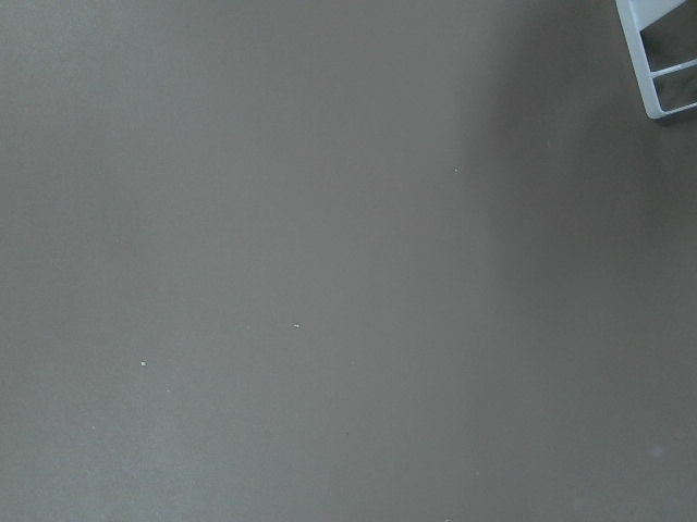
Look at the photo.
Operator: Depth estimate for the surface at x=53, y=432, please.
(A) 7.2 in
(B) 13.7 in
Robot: B
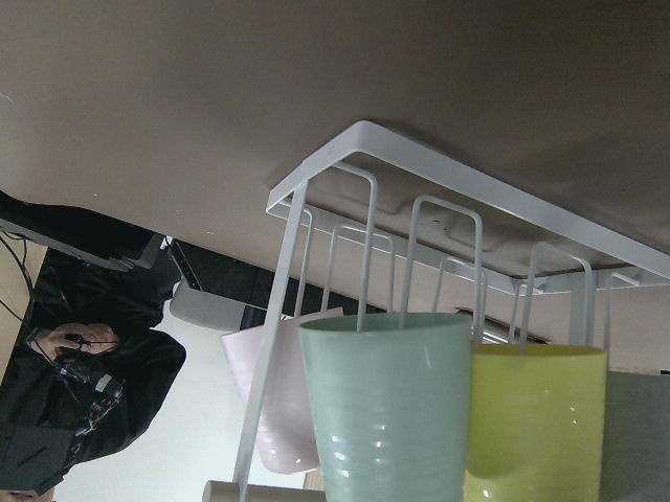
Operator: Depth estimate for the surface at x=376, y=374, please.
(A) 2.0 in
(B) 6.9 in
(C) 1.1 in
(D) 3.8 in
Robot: B
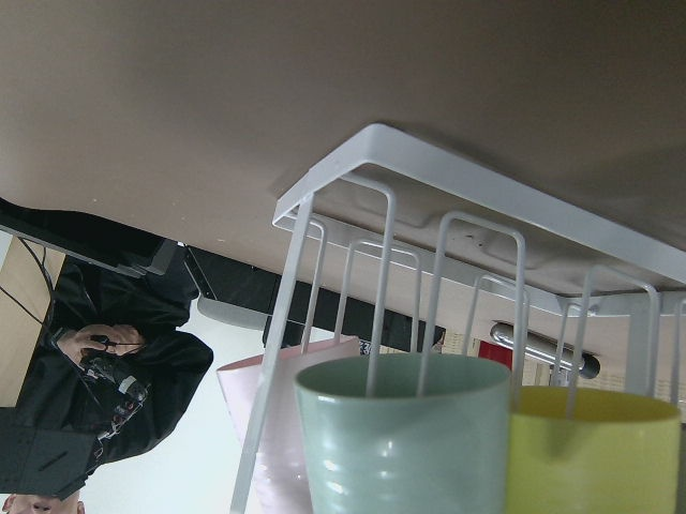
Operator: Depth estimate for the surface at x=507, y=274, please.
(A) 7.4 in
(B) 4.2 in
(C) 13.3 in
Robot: C
